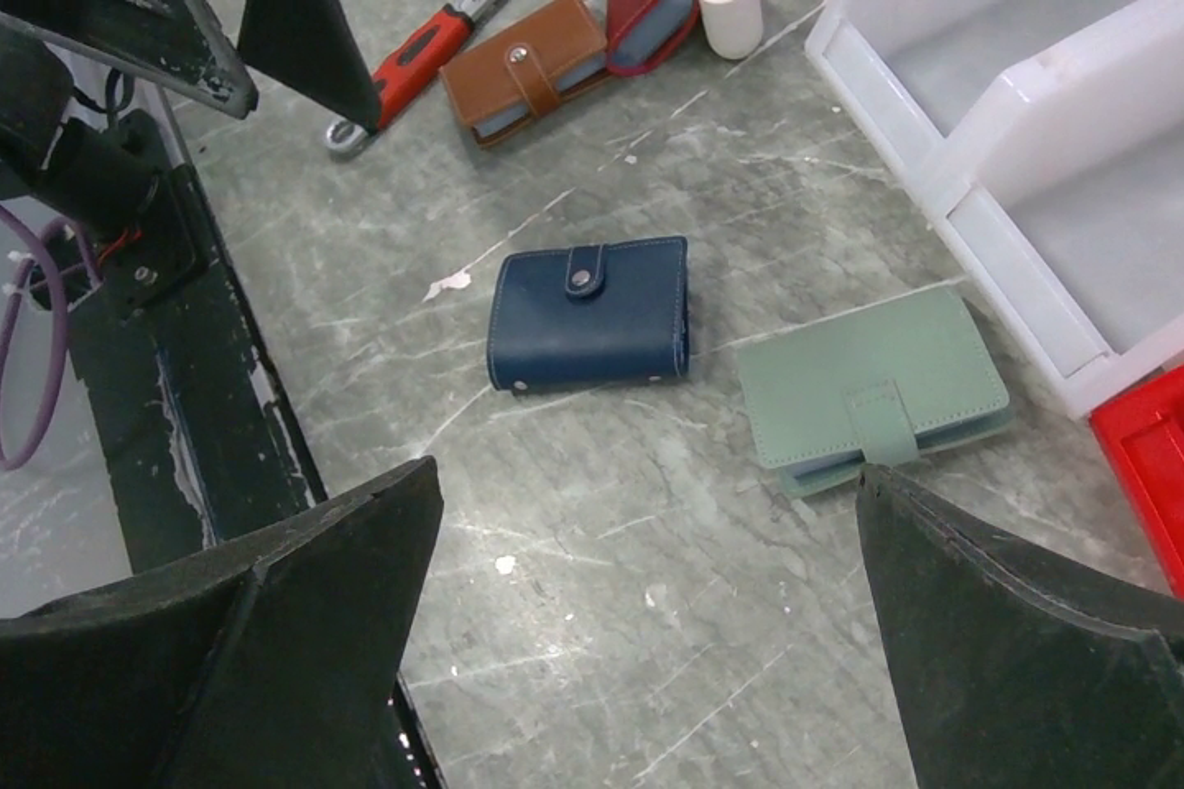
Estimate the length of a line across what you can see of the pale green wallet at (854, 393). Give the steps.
Actual size ≈ 10.3 cm
Edges: (753, 428), (986, 350)
Size in the image = √((986 − 753)² + (428 − 350)²) = 246 px
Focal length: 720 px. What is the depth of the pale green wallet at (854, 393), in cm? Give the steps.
Depth = focal length × actual size ÷ size in the image = 720 × 10.3 ÷ 246 = 30.1 cm
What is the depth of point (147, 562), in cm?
41.3
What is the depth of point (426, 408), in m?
0.405
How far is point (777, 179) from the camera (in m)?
0.397
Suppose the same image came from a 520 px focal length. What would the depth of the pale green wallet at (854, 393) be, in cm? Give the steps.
Depth = focal length × actual size ÷ size in the image = 520 × 10.3 ÷ 246 = 21.8 cm
